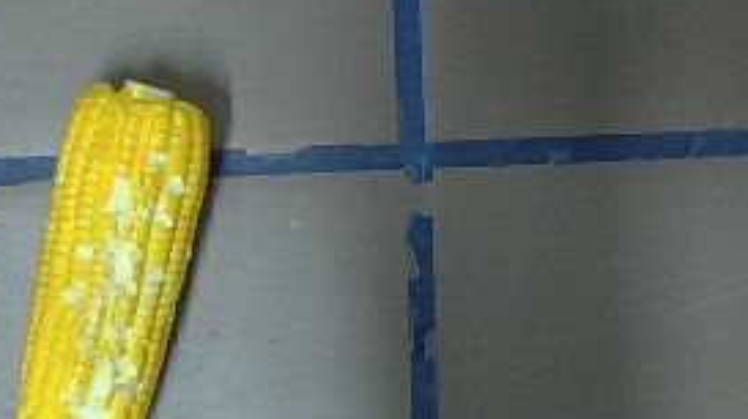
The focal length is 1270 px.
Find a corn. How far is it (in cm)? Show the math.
Pixel: (132, 168)
Opposite edges: (31, 319), (164, 349)
Apparent size = sqrt((164 - 31)**2 + (349 - 319)**2) = 136 px
Actual size ~ 4.7 cm
Distance from the camera = focal length * actual size / apparent size = 1270 * 4.7 / 136 = 43.9 cm
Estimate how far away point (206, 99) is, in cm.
46.9
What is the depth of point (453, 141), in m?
0.471
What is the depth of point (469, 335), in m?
0.479
